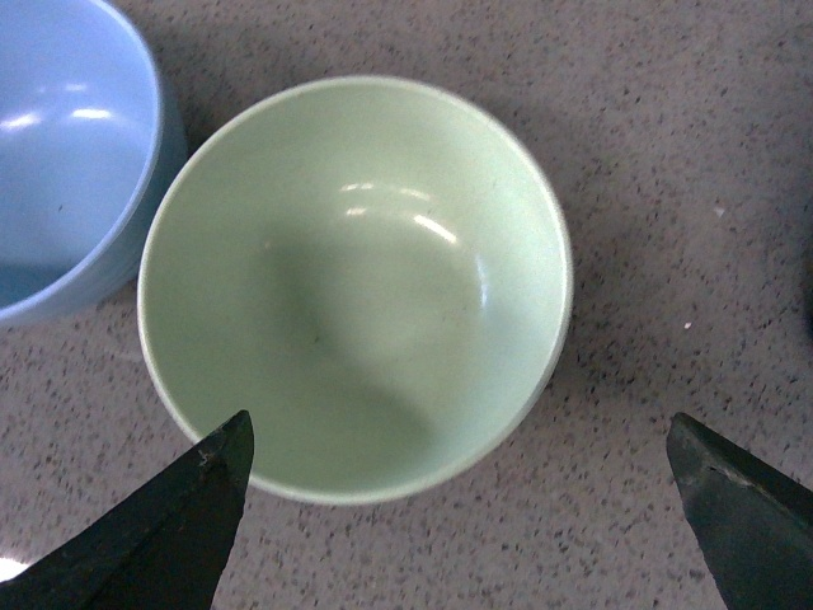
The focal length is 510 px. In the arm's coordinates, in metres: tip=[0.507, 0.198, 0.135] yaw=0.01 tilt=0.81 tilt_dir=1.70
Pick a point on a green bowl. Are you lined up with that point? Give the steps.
Green bowl: pixel (357, 278)
Where the gripper would land, going straight down: (453, 434)
Offset right in the image ≈ -0.040 m
Offset up in the image ≈ 0.064 m
Image right, in the arm's axes = (cos(yaw), sin(yaw)) = (cos(0.01), sin(0.01)) = (1.000, 0.010)
Image up, in the arm's axes = (-sin(yaw), cos(yaw)) = (-0.010, 1.000)
Move = offset right · image right + offset up · image up = -0.040 · (1.000, 0.010) + 0.064 · (-0.010, 1.000) = (-0.041, 0.064) m
Goal = tip + move = (0.507, 0.198) + (-0.041, 0.064) = (0.466, 0.262) m
Length of the move = √((-0.041)² + 0.064²) = 0.076 m
Lined up (within 0.02 m)? 0.076 ≥ 0.02, so no
